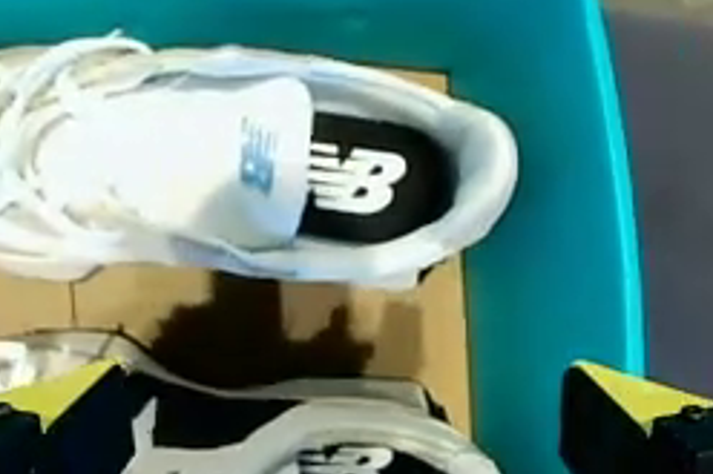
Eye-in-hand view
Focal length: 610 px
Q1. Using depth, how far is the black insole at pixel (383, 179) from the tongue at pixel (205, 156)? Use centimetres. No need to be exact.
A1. 9 cm

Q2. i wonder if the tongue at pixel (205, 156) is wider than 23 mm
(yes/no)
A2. yes

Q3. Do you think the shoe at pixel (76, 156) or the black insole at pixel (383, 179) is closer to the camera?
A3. the shoe

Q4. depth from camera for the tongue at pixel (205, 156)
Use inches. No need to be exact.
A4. 8 in

